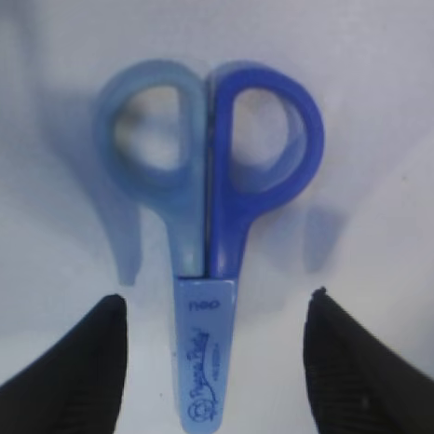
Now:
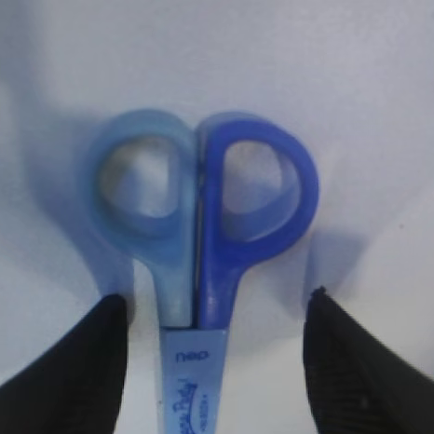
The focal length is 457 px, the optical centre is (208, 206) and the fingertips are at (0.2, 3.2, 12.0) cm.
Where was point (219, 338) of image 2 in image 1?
[229, 288]
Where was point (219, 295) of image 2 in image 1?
[229, 246]
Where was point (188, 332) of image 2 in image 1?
[200, 282]
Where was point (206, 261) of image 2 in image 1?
[216, 211]
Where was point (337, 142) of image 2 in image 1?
[340, 89]
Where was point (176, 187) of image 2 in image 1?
[187, 138]
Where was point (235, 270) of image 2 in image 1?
[244, 221]
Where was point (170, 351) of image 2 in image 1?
[184, 300]
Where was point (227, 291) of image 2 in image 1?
[237, 241]
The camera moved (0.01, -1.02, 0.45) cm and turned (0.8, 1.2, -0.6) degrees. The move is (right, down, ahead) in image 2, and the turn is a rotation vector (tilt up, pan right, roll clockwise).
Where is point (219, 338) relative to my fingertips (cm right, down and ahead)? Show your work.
Match in image 1: (229, 288)
Lens distortion: small
With the camera's turn undone = (229, 288) rotated by (-0.8, -1.2, 0.6) degrees = (219, 295)
Disparity in y = 295 − 338 = -43 px
Pixels from centre = 295 − 206 = 89 px
Depth = (focal length × move down − pixels from centre × move ahead) / disparity = (457 × (-1.02) − 89 × 0.45) / (-43) = (-466.14 − 40.05) / (-43) = -506.19 / (-43) = 11.8 cm
Right of the camera = (x − centre x) × depth / focal length = (219 − 208) × 11.8 / 457 = 0.3 cm
Down from the camera = (y − centre y) × depth / focal length = (338 − 206) × 11.8 / 457 = 3.4 cm
From the fingertips = (right, down, depth) − fingertips = (0.3, 3.4, 11.8) − (0.2, 3.2, 12.0) = (0.1, 0.2, -0.2) cm
Would the fingertips close on that exact spot? yes
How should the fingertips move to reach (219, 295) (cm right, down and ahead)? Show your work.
Match in image 1: (229, 246)
Lens distortion: small
With the camera's turn undone = (229, 246) rotated by (-0.8, -1.2, 0.6) degrees = (219, 253)
Disparity in y = 253 − 295 = -42 px
Pixels from centre = 253 − 206 = 47 px
Depth = (focal length × move down − pixels from centre × move ahead) / disparity = (457 × (-1.02) − 47 × 0.45) / (-42) = (-466.14 − 21.15) / (-42) = -487.29 / (-42) = 11.6 cm
Right of the camera = (x − centre x) × depth / focal length = (219 − 208) × 11.6 / 457 = 0.3 cm
Down from the camera = (y − centre y) × depth / focal length = (295 − 206) × 11.6 / 457 = 2.3 cm
From the fingertips = (right, down, depth) − fingertips = (0.3, 2.3, 11.6) − (0.2, 3.2, 12.0) = (0.1, -0.9, -0.4) cm
Would the fingertips close on that exact spot? maybe
